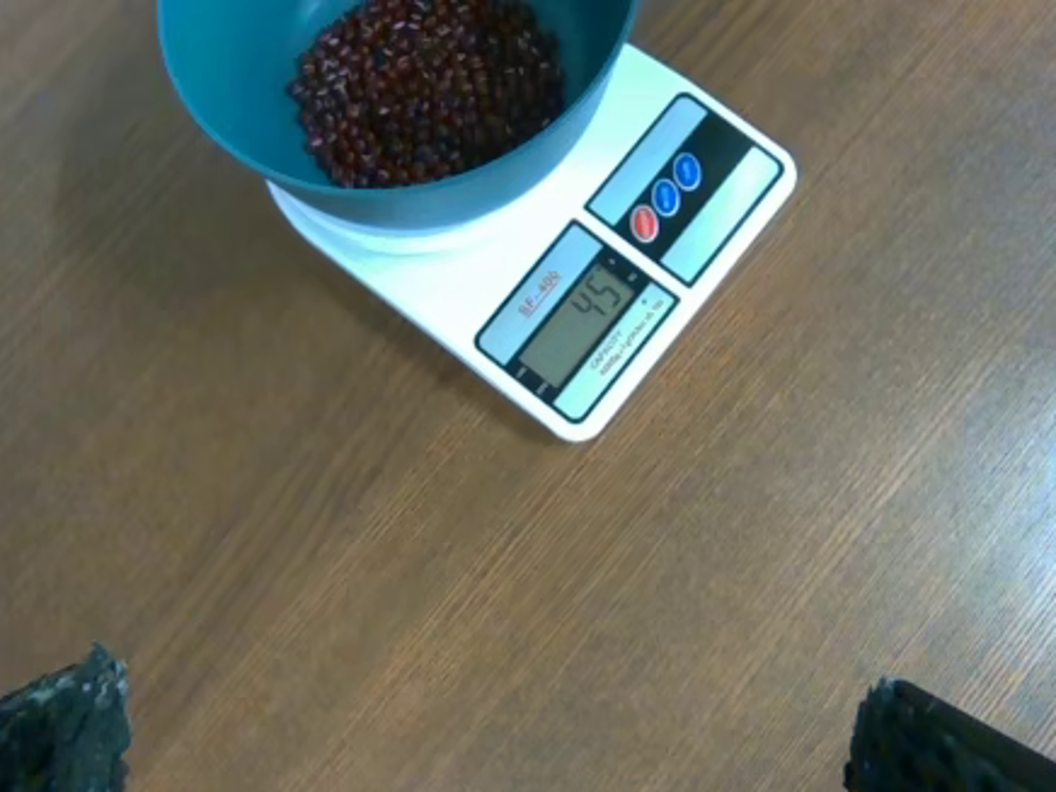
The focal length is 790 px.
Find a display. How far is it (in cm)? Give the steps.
Pixel: (601, 294)
Edges: (538, 372), (616, 276)
Apparent size = sqrt((616 - 538)**2 + (372 - 276)**2) = 124 px
Actual size ~ 5.1 cm
Distance = focal length * actual size / apparent size = 790 * 5.1 / 124 = 32.5 cm
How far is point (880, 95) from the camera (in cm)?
34.4
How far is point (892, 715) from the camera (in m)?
0.092
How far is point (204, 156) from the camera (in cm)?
37.9
